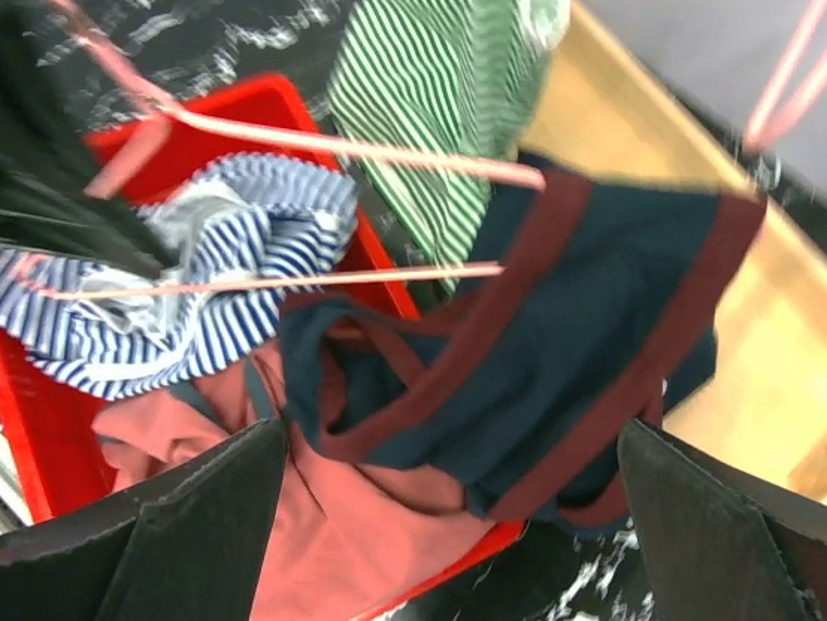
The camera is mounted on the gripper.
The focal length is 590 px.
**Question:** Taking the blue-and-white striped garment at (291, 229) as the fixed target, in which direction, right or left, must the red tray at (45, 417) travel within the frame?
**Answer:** right

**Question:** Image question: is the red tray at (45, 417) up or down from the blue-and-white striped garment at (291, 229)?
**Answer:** down

